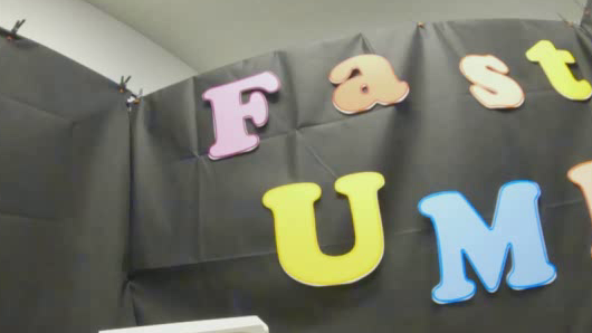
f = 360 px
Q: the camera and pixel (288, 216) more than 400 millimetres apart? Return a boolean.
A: true
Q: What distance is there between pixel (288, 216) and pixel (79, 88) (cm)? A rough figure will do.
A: 100 centimetres
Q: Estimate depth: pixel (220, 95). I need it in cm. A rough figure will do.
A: 138 centimetres
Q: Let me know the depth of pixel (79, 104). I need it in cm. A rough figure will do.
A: 119 centimetres
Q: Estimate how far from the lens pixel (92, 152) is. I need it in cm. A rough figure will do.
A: 117 centimetres
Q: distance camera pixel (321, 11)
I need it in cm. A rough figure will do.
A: 275 centimetres
